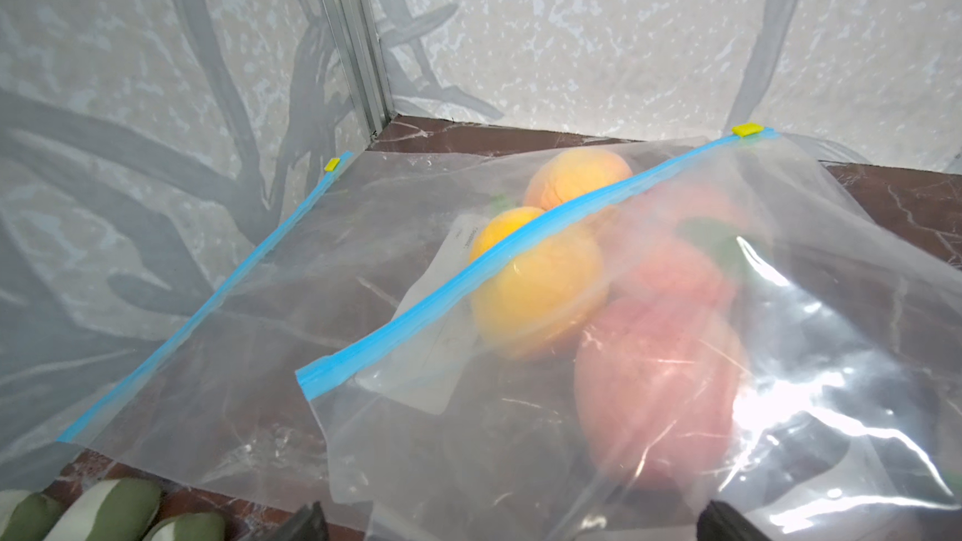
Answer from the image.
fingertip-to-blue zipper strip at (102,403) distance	9.8 inches
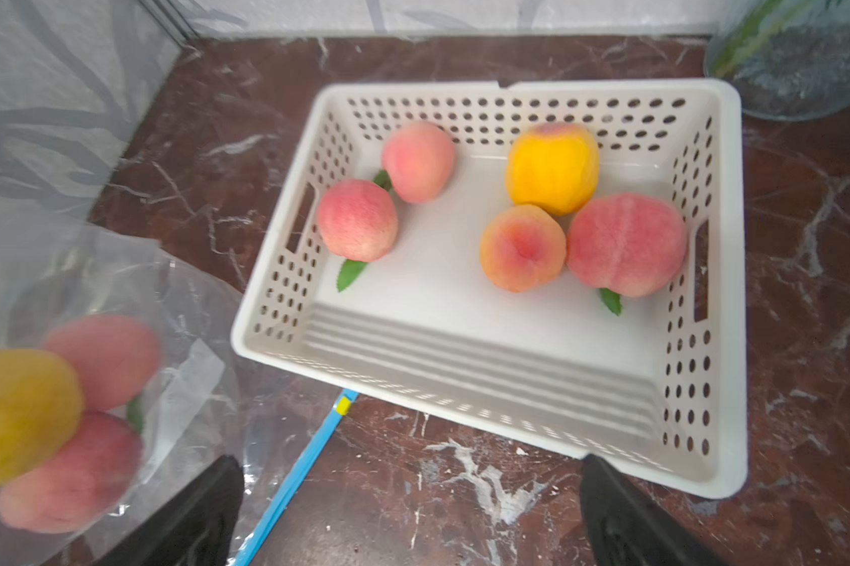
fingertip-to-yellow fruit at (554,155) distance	10.0 inches
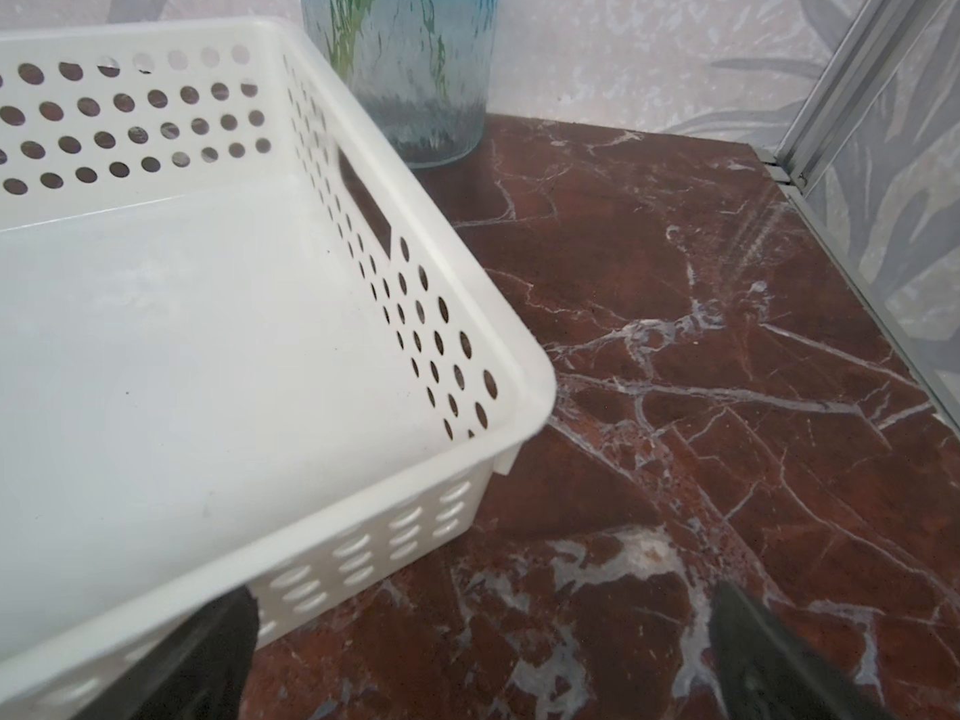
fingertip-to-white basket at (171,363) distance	6.9 inches
